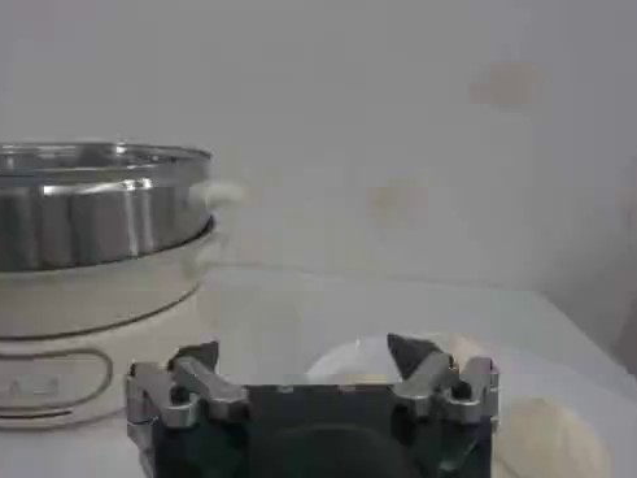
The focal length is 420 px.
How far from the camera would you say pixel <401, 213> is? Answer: Roughly 28.2 in from the viewpoint.
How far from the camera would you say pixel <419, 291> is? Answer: Roughly 27.3 in from the viewpoint.
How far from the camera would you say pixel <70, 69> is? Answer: Roughly 26.9 in from the viewpoint.
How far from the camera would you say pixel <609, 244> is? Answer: Roughly 28.3 in from the viewpoint.
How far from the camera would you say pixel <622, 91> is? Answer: Roughly 25.9 in from the viewpoint.
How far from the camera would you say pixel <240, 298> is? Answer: Roughly 25.1 in from the viewpoint.
